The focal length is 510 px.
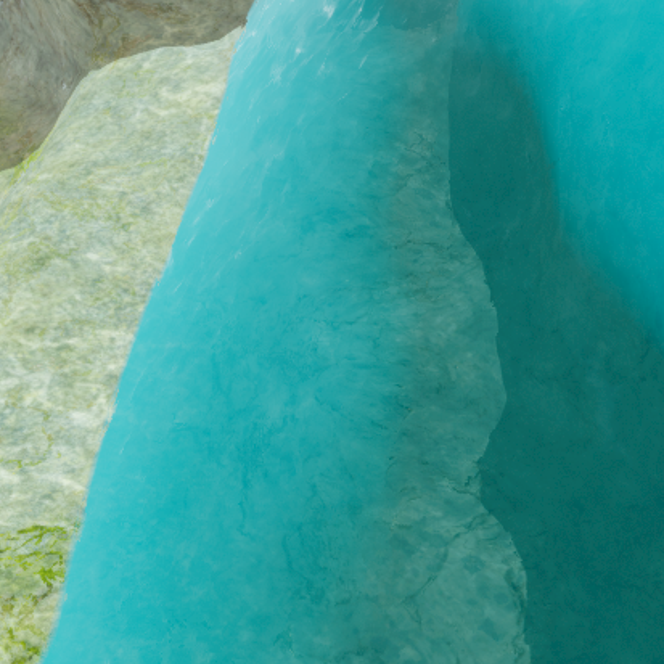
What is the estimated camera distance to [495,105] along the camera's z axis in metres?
15.3

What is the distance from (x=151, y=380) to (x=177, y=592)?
5.32 m

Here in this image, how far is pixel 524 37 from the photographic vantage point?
11833mm

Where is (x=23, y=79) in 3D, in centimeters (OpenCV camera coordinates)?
(-1517, -1272, 2619)

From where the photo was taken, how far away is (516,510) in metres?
13.1

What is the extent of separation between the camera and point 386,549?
12348 millimetres

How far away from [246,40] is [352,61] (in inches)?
193

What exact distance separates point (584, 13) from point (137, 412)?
47.0 feet

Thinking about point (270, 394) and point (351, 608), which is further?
point (270, 394)

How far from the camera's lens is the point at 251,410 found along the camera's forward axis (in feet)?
45.9

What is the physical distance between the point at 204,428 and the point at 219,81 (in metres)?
12.9

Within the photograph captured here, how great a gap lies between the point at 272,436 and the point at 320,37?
15.8 m

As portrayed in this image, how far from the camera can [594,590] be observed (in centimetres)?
1214

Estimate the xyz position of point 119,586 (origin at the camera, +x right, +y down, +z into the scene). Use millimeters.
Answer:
(-4639, 5571, 13251)

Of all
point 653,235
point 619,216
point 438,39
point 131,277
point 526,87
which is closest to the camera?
point 653,235

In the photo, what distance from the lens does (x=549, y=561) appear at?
1262cm

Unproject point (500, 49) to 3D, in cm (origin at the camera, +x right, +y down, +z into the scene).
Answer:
(514, -863, 1413)

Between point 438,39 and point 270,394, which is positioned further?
point 438,39

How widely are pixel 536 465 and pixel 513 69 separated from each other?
1108 cm

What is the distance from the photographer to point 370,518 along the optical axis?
40.9 ft

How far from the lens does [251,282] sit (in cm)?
1551

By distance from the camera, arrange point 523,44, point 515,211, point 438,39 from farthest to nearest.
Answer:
point 438,39 → point 515,211 → point 523,44

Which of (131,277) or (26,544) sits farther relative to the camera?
(131,277)
